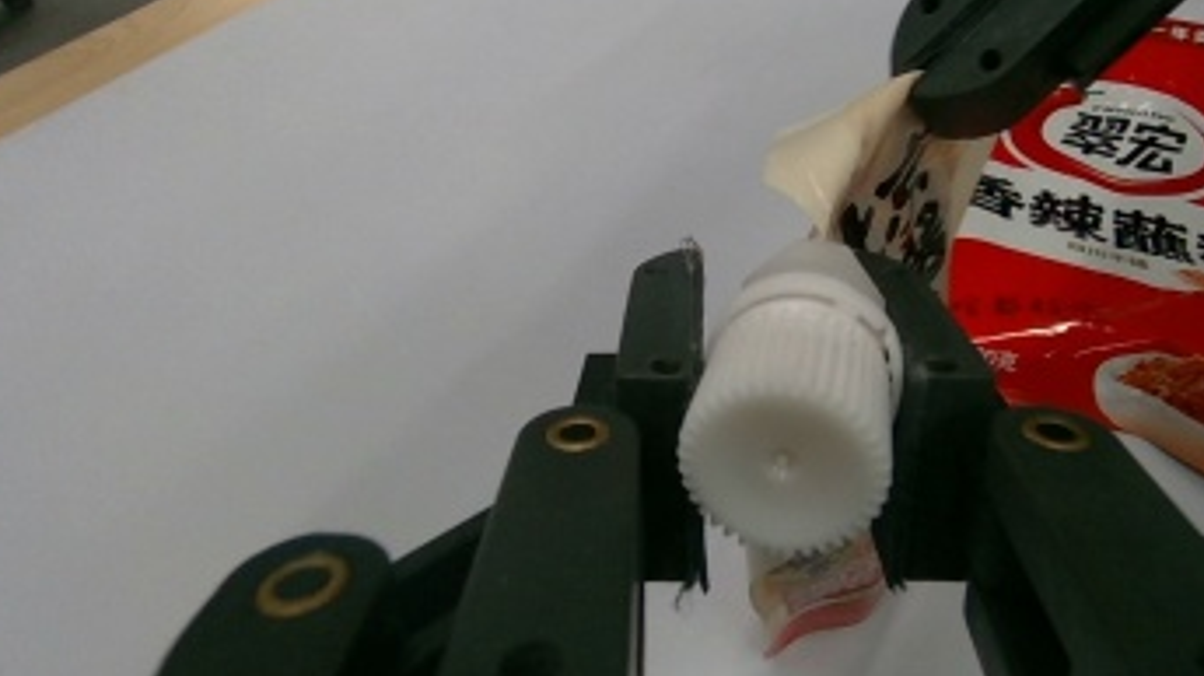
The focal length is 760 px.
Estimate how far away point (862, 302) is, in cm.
8.5
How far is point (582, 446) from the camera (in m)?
0.072
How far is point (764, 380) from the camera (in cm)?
7.3
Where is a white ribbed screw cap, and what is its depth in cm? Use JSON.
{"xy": [785, 436], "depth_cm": 7.4}
